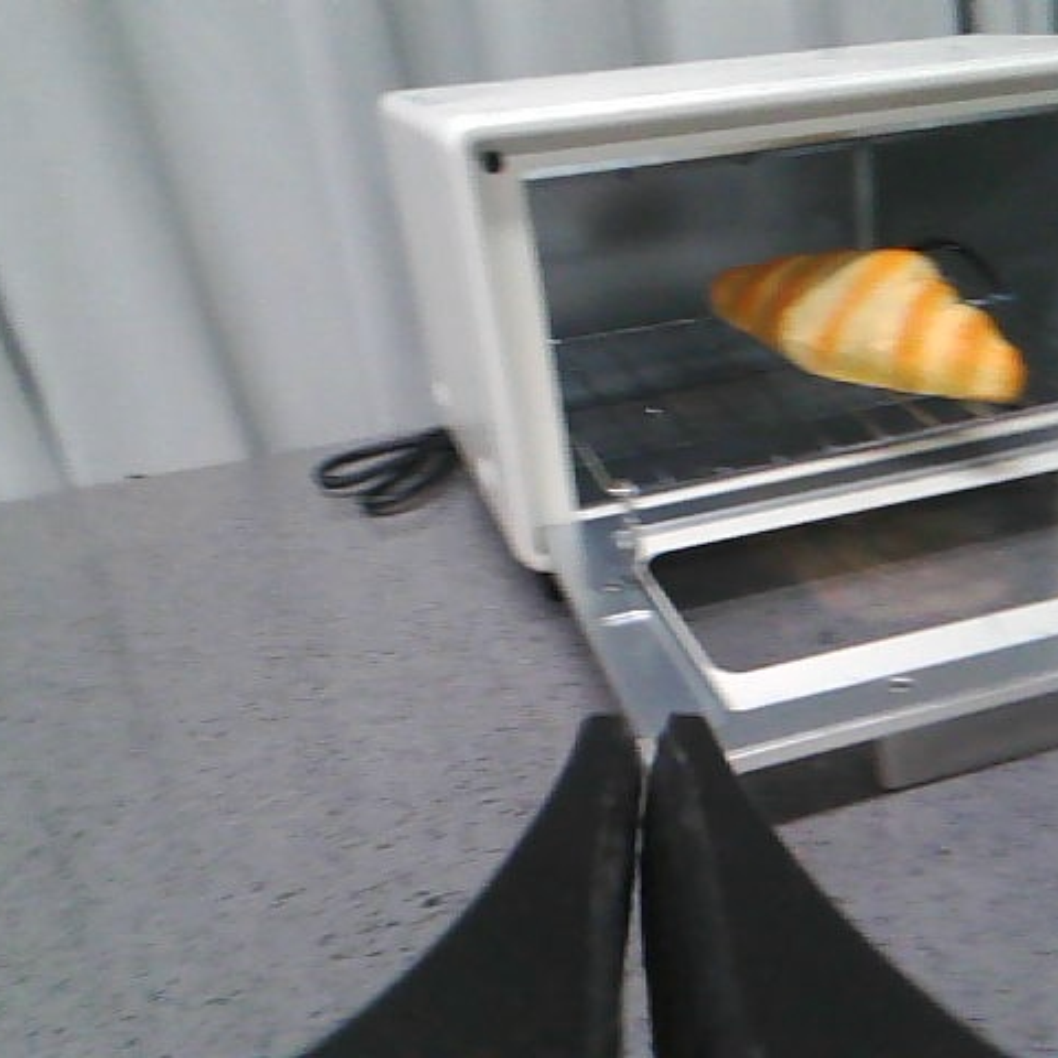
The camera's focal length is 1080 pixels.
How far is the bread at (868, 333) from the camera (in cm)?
46.9
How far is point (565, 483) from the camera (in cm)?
43.4
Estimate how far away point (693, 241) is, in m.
0.659
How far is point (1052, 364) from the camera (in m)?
0.534
